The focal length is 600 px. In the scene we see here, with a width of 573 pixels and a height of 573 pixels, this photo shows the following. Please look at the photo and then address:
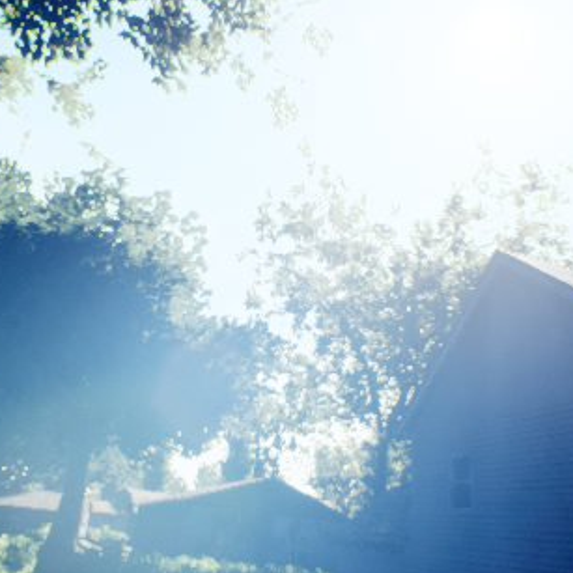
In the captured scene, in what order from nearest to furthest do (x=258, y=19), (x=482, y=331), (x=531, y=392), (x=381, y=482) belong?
(x=258, y=19) → (x=531, y=392) → (x=482, y=331) → (x=381, y=482)

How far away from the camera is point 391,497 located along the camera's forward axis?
23.4m

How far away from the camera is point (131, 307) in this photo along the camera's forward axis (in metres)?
36.2

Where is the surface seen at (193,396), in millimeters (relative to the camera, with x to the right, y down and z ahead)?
(-6221, 7369, 38969)

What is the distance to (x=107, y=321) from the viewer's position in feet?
118

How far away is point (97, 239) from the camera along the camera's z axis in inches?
1636

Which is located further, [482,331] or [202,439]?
[202,439]

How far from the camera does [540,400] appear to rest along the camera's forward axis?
14.6m

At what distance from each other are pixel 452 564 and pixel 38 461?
6492 centimetres

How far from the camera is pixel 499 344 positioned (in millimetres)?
16564

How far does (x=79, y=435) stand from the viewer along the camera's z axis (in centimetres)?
4209

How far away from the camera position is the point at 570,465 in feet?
43.7

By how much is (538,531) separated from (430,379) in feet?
18.4

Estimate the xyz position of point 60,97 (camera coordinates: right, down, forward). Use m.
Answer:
(-3.65, -3.00, 9.67)

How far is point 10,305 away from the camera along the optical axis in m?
37.6

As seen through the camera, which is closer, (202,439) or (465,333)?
(465,333)

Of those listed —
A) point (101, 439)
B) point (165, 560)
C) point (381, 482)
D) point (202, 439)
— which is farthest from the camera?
point (101, 439)

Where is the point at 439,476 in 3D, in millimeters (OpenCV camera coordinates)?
(4525, 5709, 17646)

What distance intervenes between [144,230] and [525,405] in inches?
1228

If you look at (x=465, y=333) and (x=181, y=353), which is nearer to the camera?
(x=465, y=333)

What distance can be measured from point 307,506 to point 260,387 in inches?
313

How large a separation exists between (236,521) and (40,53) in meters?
31.2

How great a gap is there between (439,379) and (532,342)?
394cm
